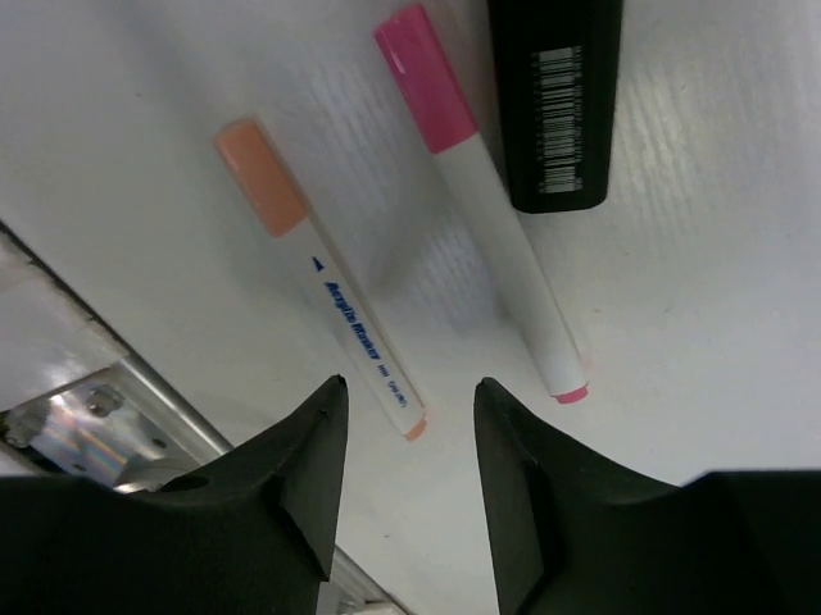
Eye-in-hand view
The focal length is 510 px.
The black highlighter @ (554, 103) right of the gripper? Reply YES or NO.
YES
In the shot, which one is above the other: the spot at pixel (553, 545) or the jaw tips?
the jaw tips
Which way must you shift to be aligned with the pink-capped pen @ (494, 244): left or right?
right
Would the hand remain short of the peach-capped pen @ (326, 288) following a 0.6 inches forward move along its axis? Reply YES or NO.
YES
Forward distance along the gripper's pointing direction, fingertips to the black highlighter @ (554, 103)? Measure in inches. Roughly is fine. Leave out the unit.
1
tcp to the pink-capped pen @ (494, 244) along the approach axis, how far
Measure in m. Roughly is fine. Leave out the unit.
0.02
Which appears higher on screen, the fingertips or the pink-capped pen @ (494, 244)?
the pink-capped pen @ (494, 244)
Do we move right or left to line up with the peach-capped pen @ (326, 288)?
left
